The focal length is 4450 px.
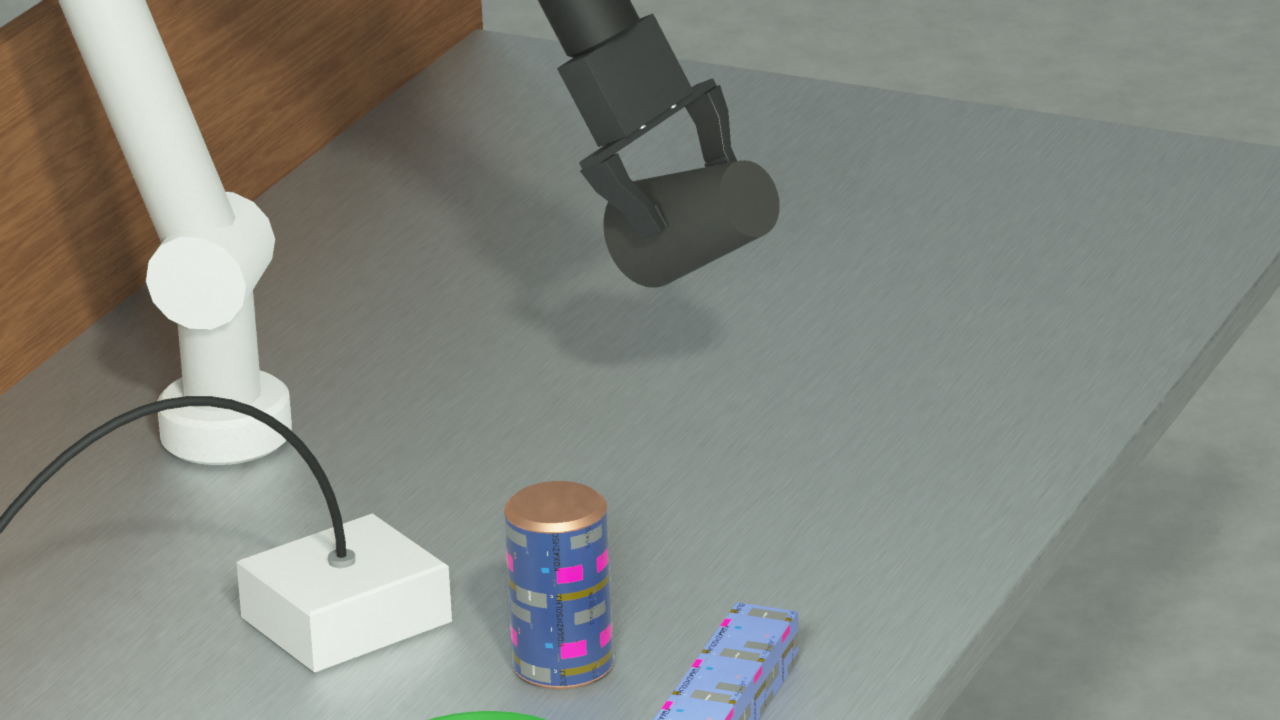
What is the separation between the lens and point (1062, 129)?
3.664 metres

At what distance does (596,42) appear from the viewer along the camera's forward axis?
301.7cm

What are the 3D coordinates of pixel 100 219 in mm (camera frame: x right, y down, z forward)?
(-410, -107, 3382)

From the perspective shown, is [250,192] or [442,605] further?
[250,192]

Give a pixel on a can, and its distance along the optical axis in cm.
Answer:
(559, 584), 283.9 cm

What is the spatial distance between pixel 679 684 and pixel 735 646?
0.058 m

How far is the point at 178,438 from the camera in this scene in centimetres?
317.7

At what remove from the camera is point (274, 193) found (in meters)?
3.606

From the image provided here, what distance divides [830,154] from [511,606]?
864 mm

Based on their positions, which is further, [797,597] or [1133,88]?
[1133,88]

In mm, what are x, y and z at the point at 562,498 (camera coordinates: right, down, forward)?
(-50, 89, 2854)

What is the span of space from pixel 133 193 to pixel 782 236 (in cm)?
50.8

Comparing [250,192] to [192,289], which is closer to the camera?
[192,289]

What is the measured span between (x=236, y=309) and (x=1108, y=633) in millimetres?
1854

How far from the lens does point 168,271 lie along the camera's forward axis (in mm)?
3122

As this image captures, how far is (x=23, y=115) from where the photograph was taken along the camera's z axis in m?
3.259

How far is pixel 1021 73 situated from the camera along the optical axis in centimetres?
617.3

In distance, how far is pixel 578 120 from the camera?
371.8 centimetres
